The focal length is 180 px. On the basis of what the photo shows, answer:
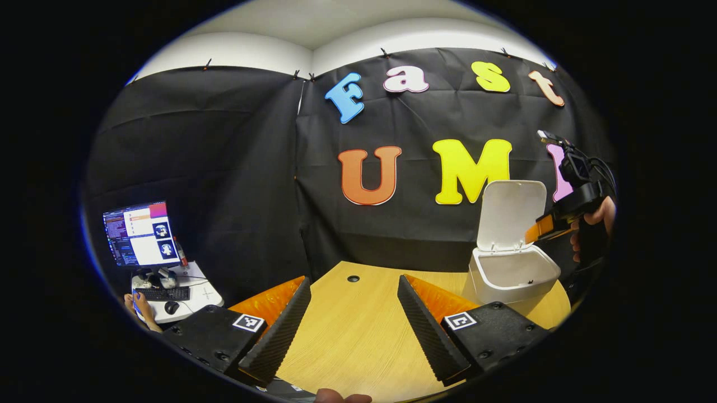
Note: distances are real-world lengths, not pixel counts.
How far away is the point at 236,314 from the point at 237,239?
800 mm

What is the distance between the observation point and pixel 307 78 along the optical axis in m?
0.83

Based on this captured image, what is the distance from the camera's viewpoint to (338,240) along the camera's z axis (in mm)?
916

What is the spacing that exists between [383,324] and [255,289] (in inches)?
27.10

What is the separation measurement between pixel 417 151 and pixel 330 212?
0.53 metres

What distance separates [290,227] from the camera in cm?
91.3

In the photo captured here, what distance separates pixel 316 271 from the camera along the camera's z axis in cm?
101.0

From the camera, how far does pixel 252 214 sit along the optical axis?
0.74 meters

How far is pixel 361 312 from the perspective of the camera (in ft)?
1.67

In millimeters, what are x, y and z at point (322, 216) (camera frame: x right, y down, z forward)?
(-194, 72, 923)

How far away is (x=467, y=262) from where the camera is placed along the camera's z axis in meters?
0.69

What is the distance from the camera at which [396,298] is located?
57.7cm

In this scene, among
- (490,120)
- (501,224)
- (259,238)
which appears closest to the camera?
(501,224)

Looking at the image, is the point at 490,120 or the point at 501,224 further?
the point at 490,120

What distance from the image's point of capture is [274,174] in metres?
0.82

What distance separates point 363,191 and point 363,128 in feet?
1.10

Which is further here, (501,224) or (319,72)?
(319,72)

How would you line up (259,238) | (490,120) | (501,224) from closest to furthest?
1. (501,224)
2. (490,120)
3. (259,238)

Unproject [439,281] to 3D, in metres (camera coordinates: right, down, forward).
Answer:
(0.344, 0.376, 0.653)

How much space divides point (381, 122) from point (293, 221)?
28.53 inches

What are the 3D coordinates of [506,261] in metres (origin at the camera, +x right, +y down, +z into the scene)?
(0.365, 0.160, 0.312)

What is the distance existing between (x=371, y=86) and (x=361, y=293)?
106.0 cm

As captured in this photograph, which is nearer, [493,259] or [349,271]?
[493,259]
